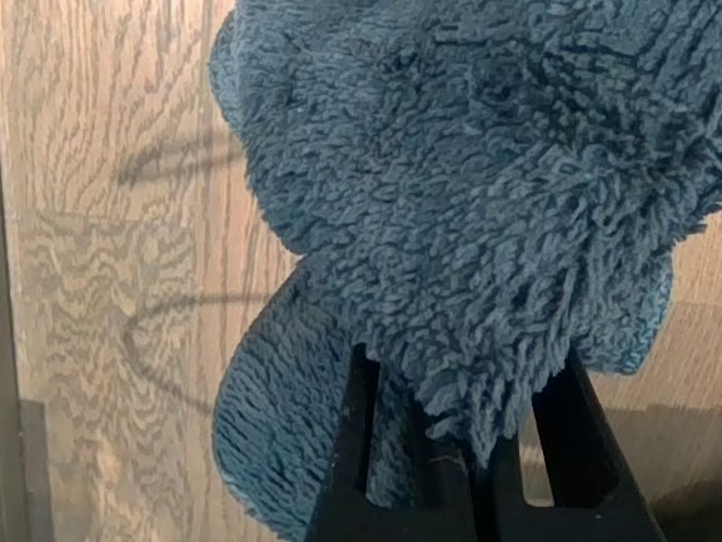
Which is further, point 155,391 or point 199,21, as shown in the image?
point 155,391

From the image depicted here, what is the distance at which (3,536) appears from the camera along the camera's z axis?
590 mm

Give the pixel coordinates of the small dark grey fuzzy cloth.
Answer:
[506,89]

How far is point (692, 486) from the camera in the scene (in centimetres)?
59.1

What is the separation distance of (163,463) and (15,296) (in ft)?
0.53

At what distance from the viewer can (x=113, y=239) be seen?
20.70 inches

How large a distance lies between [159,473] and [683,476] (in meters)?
0.39

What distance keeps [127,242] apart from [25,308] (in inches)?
3.53

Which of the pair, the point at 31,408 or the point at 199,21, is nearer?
the point at 199,21

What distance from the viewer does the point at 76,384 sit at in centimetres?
57.5

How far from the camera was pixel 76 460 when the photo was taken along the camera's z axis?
23.77 inches

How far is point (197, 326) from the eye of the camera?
0.55 meters

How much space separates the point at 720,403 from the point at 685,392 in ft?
0.09

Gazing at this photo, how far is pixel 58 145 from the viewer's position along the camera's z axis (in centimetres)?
50.0

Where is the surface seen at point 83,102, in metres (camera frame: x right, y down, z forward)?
(-0.163, -0.099, 0.487)

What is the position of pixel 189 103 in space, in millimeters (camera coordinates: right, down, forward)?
(-100, -98, 485)

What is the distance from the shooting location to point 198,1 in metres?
0.46
